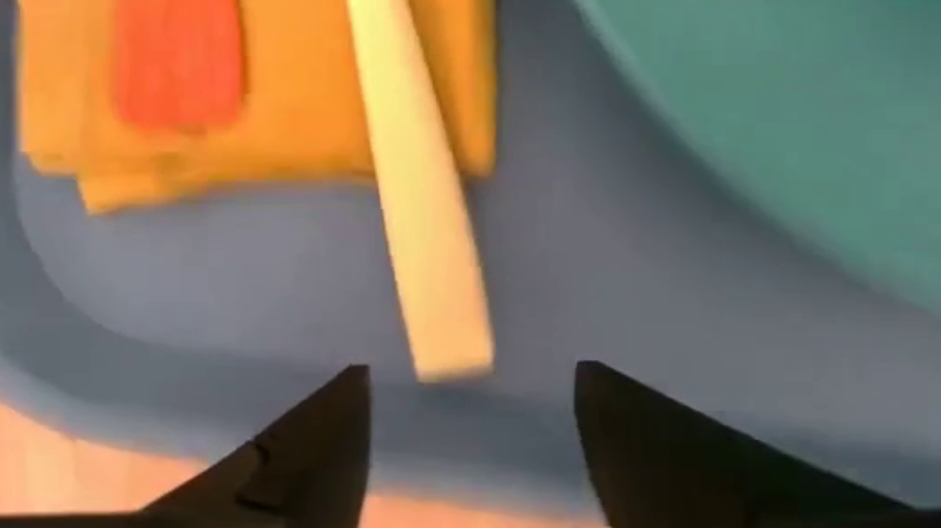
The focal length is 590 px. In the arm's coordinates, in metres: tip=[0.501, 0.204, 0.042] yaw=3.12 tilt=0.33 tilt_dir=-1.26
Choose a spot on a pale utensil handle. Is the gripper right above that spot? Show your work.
Pale utensil handle: at (419, 204)
Spot straight below the gripper: (469, 365)
Error right in the image ≈ -0.011 m
Error up in the image ≈ 0.036 m
Image right, in the arm's axes = (cos(yaw), sin(yaw)) = (cos(3.12), sin(3.12)) = (-1.000, 0.022)
Image up, in the arm's axes = (-sin(yaw), cos(yaw)) = (-0.022, -1.000)
Move = error right × image right + error up × image up = -0.011 × (-1.000, 0.022) + 0.036 × (-0.022, -1.000) = (0.010, -0.036) m
New position = tip + move = (0.501, 0.204) + (0.010, -0.036) = (0.511, 0.168) m
Length of the move = √(0.010² + (-0.036)²) = 0.037 m
Lined up (within 0.02 m)? 0.037 ≥ 0.02, so no
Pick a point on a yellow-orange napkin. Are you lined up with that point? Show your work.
Yellow-orange napkin: at (256, 76)
Spot straight below the gripper: (469, 365)
Error right in the image ≈ -0.049 m
Error up in the image ≈ 0.066 m
Image right, in the arm's axes = (cos(yaw), sin(yaw)) = (cos(3.12), sin(3.12)) = (-1.000, 0.022)
Image up, in the arm's axes = (-sin(yaw), cos(yaw)) = (-0.022, -1.000)
Move = error right × image right + error up × image up = -0.049 × (-1.000, 0.022) + 0.066 × (-0.022, -1.000) = (0.048, -0.067) m
New position = tip + move = (0.501, 0.204) + (0.048, -0.067) = (0.549, 0.137) m
Length of the move = √(0.048² + (-0.067)²) = 0.082 m
Lined up (within 0.02 m)? 0.082 ≥ 0.02, so no
